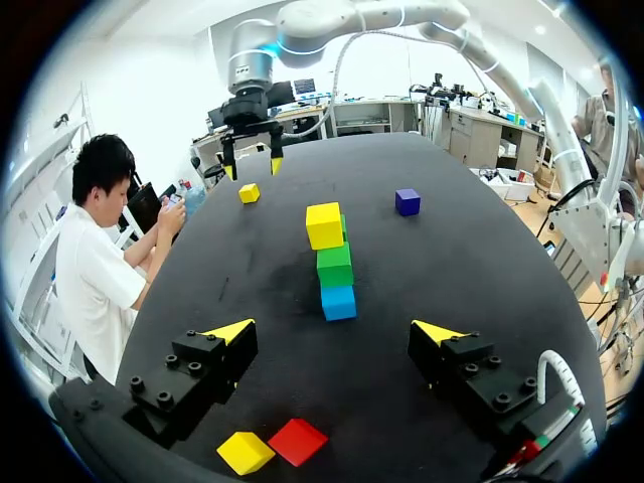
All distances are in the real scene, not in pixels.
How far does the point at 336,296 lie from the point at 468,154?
6.719 feet

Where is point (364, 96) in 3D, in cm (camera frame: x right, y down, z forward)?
(43.8, -201.4, 230.1)

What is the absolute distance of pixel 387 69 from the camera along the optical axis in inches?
79.82

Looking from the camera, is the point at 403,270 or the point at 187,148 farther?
the point at 187,148

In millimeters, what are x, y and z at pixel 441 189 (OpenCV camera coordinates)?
(212, -110, 363)

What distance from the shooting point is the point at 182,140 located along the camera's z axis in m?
1.939

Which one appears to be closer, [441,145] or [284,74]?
[441,145]

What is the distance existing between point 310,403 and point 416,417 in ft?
0.301

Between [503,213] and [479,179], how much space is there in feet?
0.441

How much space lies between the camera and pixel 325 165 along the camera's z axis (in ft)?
1.669

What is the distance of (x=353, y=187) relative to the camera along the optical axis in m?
0.401

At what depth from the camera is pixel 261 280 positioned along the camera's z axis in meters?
0.260

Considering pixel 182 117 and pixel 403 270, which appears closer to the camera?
pixel 403 270

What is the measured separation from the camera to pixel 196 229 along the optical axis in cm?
38.1

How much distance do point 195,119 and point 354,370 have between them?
3322 millimetres

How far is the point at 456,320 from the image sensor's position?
18.1 cm

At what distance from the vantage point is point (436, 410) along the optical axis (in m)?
0.122

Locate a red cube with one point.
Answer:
(297, 441)
